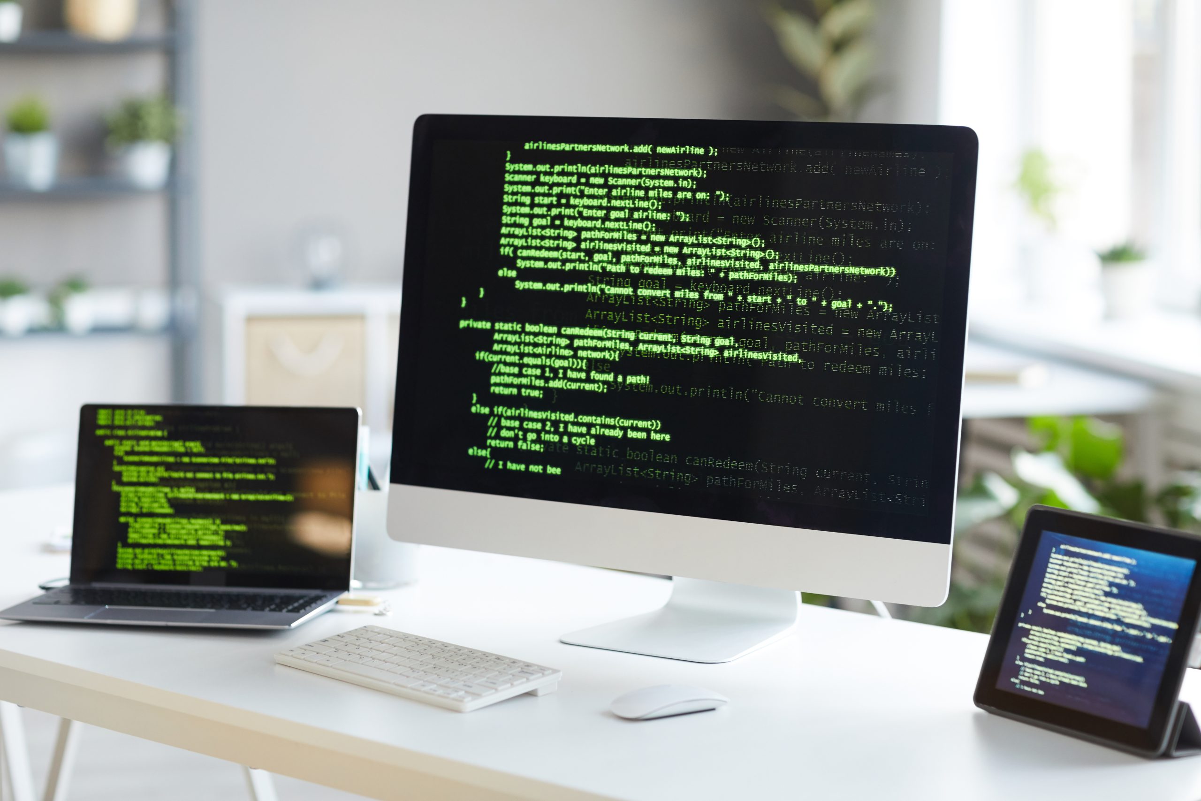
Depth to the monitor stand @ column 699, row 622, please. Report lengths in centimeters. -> 184 centimeters
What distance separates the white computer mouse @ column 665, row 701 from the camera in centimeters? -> 161 centimeters
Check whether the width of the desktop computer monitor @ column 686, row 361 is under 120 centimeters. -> yes
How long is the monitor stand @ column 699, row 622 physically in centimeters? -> 24 centimeters
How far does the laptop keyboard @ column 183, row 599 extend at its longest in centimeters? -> 30 centimeters
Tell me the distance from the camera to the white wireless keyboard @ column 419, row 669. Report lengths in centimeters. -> 167 centimeters
